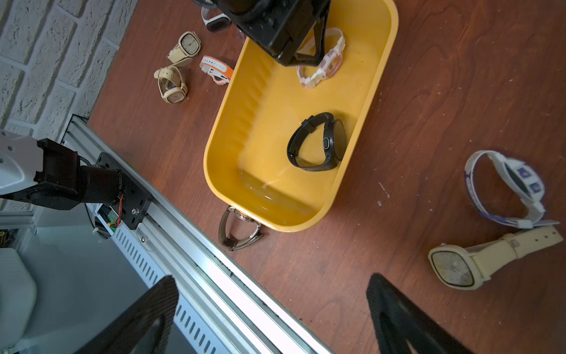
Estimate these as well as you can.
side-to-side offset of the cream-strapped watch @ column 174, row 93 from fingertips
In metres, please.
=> Estimate: 0.182 metres to the left.
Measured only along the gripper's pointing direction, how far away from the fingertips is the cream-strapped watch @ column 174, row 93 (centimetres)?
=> About 31.0 centimetres along the axis.
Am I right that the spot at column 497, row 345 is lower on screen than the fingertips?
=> Yes.
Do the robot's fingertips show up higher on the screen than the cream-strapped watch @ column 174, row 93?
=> No.
